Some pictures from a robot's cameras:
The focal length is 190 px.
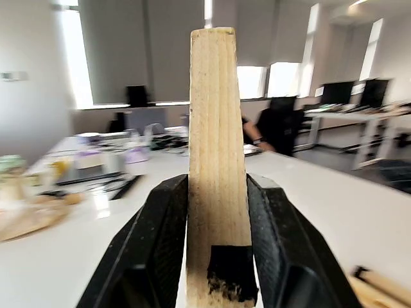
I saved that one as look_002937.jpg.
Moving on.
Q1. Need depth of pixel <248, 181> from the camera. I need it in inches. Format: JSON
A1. {"result_in": 3.5}

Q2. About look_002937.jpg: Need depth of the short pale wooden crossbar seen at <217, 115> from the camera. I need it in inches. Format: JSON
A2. {"result_in": 4.1}

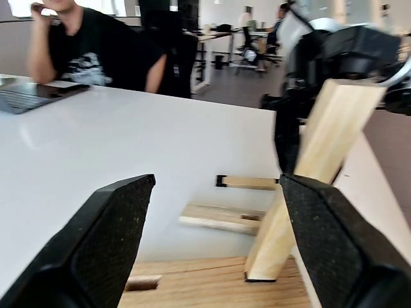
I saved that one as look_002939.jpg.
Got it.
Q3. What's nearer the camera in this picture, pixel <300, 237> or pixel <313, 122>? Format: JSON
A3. {"result": "pixel <300, 237>"}

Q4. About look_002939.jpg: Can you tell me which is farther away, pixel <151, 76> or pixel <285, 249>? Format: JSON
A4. {"result": "pixel <151, 76>"}

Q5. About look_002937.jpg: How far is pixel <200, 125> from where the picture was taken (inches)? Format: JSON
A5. {"result_in": 4.1}

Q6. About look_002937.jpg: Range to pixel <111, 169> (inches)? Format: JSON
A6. {"result_in": 34.1}

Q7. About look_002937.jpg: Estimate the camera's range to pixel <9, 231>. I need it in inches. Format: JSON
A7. {"result_in": 17.4}

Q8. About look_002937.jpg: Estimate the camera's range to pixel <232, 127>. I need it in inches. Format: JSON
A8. {"result_in": 4.0}

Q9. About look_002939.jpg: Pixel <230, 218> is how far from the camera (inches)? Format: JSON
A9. {"result_in": 11.3}

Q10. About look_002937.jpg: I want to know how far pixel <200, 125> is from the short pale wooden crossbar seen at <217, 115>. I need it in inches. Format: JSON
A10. {"result_in": 0.4}

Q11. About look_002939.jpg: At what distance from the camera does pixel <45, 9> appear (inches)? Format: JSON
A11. {"result_in": 28.3}

